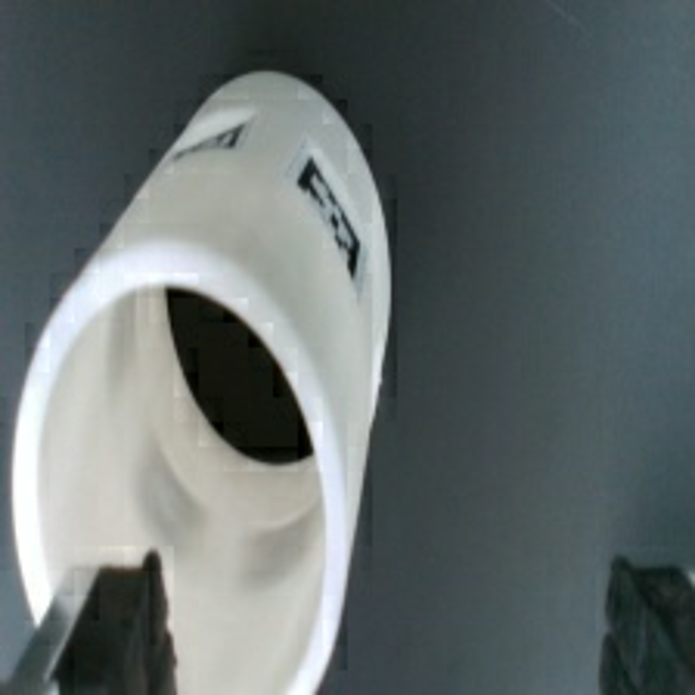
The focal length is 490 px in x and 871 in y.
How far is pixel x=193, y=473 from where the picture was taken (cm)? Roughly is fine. 17cm
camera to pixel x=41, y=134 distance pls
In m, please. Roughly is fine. 0.18m
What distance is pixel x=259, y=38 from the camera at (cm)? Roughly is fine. 17cm
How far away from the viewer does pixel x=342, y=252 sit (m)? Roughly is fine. 0.13m
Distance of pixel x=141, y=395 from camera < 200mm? yes
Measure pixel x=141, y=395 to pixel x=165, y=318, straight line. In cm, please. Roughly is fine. 4cm
